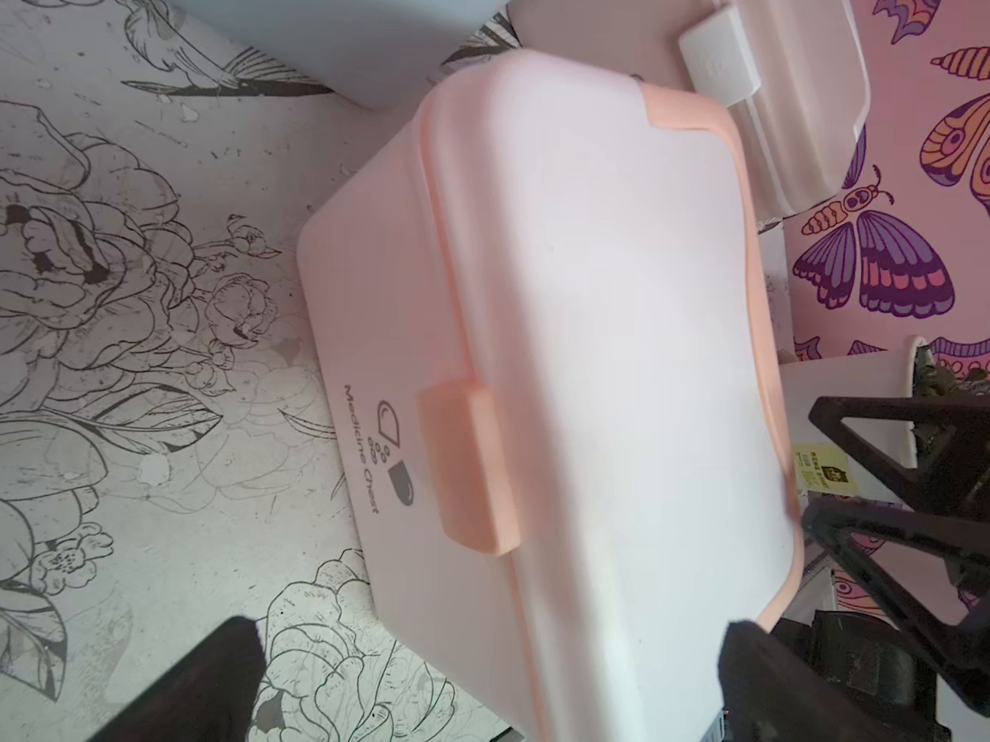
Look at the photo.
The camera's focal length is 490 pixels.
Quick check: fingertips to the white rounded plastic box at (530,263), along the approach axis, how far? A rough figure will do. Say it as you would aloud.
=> sixty-three millimetres
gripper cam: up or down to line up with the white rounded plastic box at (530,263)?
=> up
